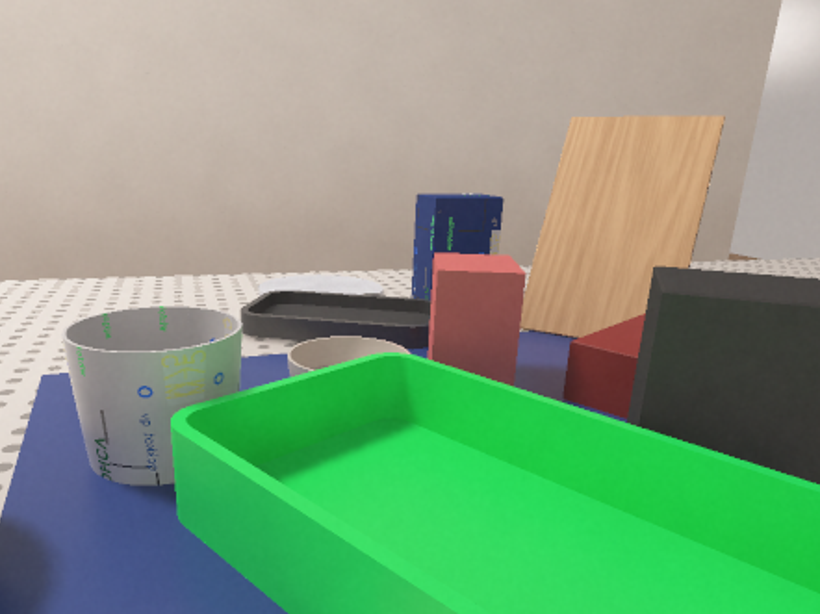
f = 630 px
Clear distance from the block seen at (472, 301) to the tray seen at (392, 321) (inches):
0.8 inches
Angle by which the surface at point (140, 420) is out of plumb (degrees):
5°
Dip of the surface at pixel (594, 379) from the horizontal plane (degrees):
90°
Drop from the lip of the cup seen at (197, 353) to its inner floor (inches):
1.5 inches
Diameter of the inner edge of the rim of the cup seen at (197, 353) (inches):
2.2 inches
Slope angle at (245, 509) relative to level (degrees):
90°
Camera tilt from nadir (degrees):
76°
